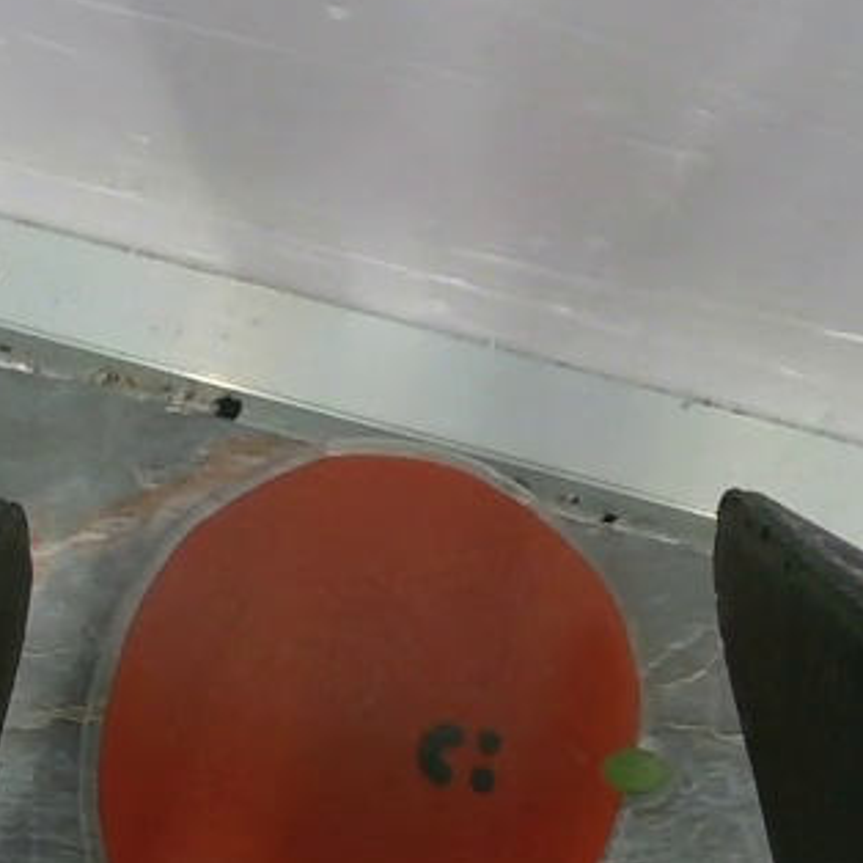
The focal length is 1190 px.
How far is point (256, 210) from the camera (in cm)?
19.8
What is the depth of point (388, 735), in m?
0.174
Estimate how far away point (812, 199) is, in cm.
15.9
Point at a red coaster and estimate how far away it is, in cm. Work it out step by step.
Location: (375, 674)
Edge pixels: (100, 744), (633, 744)
Apparent size = 633 - 100 = 533 px
True size: about 7.8 cm
Depth = focal length * true size / apparent size = 1190 * 7.8 / 533 = 17.4 cm
